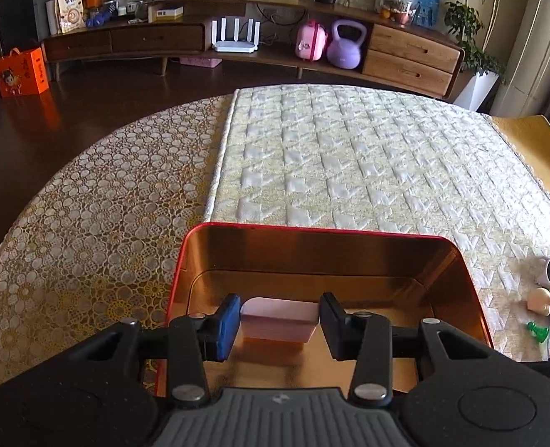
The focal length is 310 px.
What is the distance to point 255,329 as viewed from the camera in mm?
159

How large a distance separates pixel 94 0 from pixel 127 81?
0.70m

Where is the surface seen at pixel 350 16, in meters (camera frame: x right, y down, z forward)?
(0.370, -1.030, 1.271)

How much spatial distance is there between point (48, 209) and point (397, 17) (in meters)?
1.72

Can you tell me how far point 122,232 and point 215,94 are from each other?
1.39m

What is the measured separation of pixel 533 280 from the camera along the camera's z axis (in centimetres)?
25.0

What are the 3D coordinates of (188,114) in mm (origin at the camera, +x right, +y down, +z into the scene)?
(-116, -146, 390)

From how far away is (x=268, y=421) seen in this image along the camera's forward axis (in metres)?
0.05

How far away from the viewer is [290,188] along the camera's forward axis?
0.30m

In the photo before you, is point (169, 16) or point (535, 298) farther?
point (169, 16)

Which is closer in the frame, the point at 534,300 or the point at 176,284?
the point at 176,284

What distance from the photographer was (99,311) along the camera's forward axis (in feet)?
0.66

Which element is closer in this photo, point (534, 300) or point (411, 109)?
point (534, 300)

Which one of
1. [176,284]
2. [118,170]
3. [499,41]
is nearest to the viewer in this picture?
[176,284]

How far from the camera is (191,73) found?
160.0 cm

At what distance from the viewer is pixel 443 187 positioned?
33.4 cm

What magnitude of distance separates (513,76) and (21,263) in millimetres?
2107

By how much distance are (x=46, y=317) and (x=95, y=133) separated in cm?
127.1

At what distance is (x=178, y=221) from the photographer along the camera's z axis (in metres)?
0.27

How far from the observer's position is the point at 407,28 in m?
1.26

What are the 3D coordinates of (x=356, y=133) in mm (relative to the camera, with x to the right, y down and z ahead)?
(107, -118, 387)

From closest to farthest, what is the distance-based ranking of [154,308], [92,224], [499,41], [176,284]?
[176,284] → [154,308] → [92,224] → [499,41]

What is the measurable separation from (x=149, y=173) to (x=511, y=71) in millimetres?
1959
